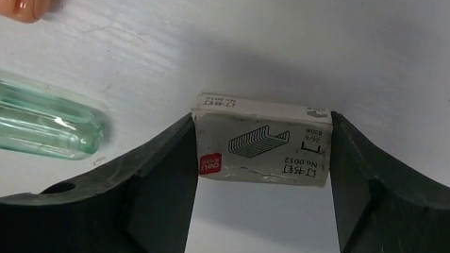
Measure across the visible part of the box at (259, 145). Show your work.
True span ~ 3.1 cm
Endpoints: (257, 181), (263, 102)
Span in the image = sqrt((263 - 257)**2 + (181 - 102)**2) = 79 px
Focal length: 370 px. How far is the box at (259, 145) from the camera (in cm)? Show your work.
Distance from the camera = focal length * true span / span in the image = 370 * 3.1 / 79 = 14.5 cm
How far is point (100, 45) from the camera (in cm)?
13.7
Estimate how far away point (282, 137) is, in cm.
13.8
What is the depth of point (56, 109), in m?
0.140
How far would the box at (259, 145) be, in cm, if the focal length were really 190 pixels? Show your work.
Distance from the camera = focal length * true span / span in the image = 190 * 3.1 / 79 = 7.5 cm
